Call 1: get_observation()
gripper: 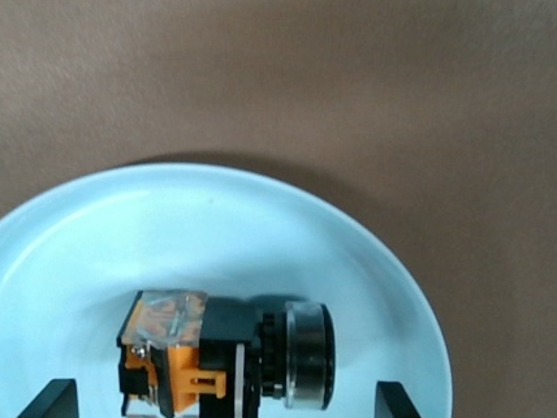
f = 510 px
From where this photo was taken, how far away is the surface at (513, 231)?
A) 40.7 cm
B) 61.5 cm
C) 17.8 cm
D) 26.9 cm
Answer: C
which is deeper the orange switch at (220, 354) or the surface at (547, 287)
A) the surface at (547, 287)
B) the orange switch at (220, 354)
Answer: A
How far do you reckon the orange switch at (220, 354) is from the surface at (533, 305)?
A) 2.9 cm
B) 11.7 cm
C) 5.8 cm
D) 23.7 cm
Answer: B
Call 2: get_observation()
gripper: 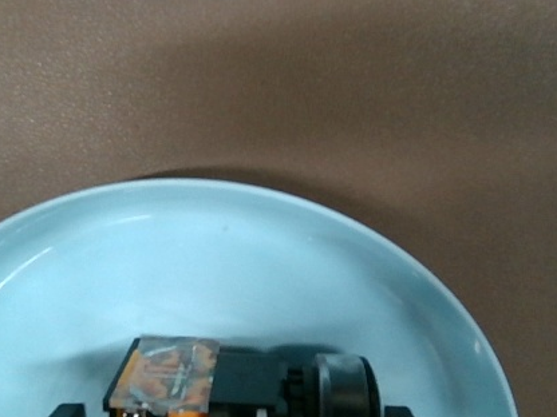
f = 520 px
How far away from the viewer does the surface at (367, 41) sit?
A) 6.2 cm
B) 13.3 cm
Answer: B
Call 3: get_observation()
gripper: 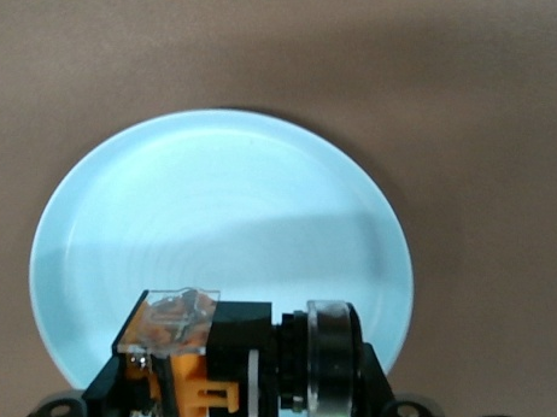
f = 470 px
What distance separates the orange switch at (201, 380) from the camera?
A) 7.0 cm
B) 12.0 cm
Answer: B
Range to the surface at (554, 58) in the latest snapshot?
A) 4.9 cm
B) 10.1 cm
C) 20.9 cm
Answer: C
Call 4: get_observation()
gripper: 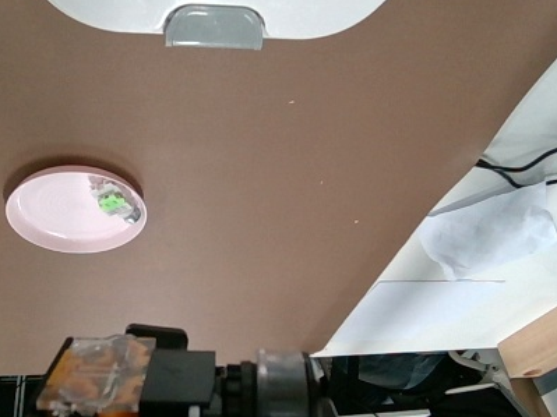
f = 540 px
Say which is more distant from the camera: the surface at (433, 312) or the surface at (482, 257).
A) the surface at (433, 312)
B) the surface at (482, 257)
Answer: A
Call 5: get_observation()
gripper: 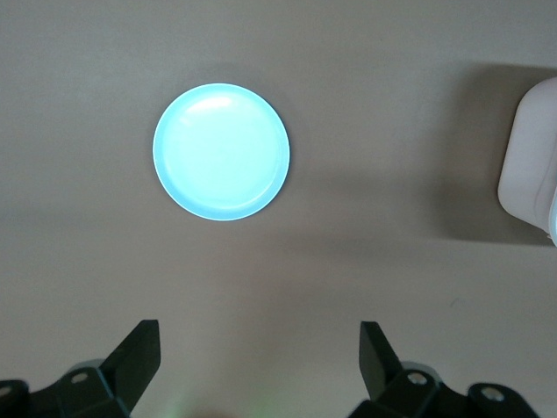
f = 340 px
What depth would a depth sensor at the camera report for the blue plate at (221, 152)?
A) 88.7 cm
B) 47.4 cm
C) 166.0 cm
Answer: B
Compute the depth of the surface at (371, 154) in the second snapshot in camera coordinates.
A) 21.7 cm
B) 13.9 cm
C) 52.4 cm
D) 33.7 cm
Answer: B
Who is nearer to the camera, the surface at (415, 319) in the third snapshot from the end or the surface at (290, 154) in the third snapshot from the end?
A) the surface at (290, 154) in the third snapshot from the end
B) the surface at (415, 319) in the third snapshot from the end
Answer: A
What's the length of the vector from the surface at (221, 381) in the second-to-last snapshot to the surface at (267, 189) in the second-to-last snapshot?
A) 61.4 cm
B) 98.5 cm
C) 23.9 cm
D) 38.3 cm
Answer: A
